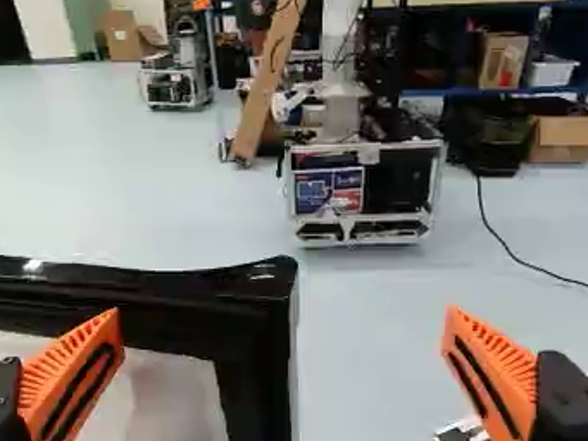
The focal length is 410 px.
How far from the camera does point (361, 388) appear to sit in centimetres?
108.5

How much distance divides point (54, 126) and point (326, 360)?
3.149 metres

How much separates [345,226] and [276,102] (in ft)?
1.742

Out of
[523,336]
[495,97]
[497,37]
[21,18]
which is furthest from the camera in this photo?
[21,18]

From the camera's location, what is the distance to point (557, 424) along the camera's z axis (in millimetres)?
113

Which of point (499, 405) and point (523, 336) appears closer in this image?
point (499, 405)

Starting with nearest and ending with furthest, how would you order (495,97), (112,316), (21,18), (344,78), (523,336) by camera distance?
(112,316), (523,336), (344,78), (495,97), (21,18)

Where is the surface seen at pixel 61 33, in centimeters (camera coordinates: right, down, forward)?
(-340.8, -273.9, 596.5)

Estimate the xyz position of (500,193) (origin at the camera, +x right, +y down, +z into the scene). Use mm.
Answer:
(1018, -129, 2050)

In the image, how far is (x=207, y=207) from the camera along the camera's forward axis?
1974 millimetres

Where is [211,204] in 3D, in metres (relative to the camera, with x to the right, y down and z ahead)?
(-0.403, -0.077, 2.006)

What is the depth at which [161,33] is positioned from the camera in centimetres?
651.3

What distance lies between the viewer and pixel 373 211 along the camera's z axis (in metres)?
1.562

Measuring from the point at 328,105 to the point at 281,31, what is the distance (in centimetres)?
81.6

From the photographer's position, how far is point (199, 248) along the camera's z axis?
5.404 feet

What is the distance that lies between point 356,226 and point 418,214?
0.234m

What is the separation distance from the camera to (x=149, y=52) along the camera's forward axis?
6087 millimetres

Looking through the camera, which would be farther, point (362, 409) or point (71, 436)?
point (362, 409)

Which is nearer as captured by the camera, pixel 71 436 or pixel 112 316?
pixel 71 436

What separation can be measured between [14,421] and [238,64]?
4.475 m

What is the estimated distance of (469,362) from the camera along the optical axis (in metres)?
0.157

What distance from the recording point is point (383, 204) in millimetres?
1549

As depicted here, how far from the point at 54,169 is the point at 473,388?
279.0 centimetres
